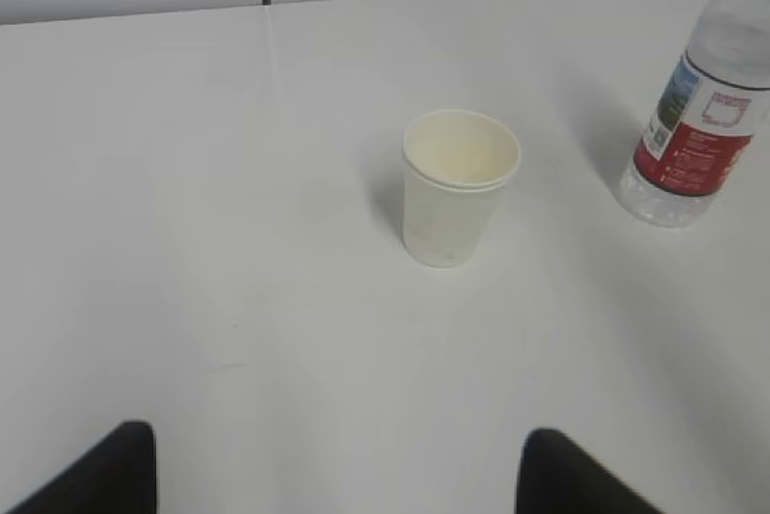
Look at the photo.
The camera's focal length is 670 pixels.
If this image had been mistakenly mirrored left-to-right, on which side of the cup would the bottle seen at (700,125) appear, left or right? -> left
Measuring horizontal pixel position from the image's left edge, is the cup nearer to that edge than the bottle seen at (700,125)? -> yes
